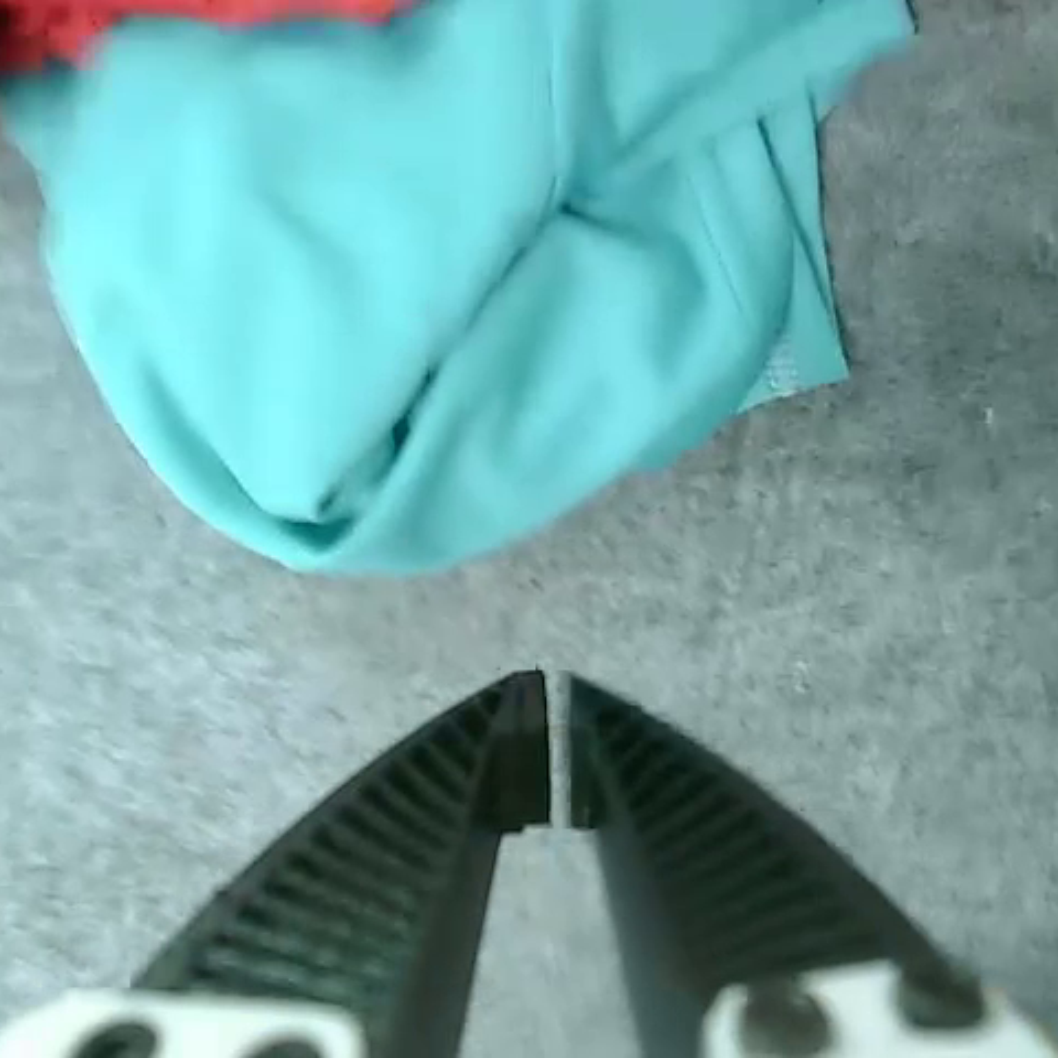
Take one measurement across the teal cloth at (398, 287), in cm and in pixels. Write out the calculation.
Physical size ≈ 16.8 cm
Edge pixels: (62, 311), (822, 257)
Apparent size = √((822 − 62)² + (311 − 257)²) = 762 px
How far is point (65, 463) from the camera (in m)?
0.27
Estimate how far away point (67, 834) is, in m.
0.28
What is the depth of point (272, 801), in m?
0.27
